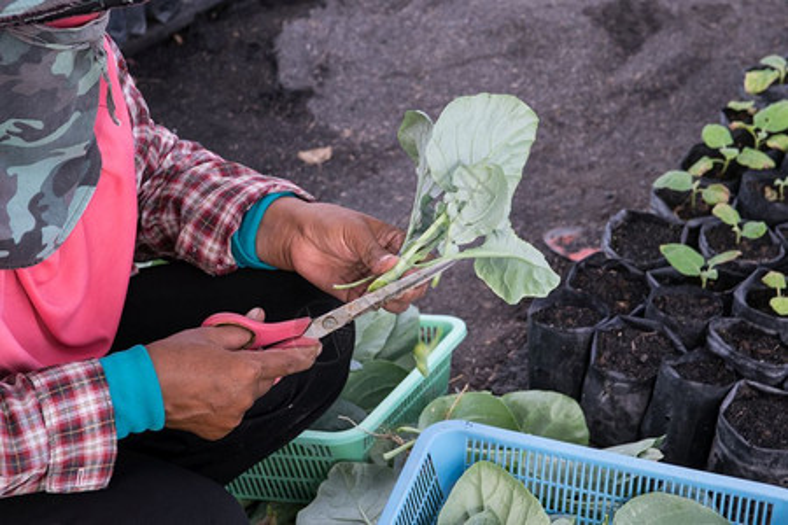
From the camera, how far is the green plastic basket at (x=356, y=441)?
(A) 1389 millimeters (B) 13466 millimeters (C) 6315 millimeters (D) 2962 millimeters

A

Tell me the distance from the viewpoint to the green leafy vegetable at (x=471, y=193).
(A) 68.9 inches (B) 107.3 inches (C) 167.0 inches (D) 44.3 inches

D

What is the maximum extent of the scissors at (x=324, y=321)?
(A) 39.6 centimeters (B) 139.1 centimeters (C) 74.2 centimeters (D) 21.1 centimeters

D

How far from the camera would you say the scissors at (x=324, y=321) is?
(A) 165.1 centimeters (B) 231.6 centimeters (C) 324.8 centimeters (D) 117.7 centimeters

D

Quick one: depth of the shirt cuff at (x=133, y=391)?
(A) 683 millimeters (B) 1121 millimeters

B

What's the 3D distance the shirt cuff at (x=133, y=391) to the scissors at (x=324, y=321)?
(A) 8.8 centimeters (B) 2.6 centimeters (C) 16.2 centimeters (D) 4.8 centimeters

C

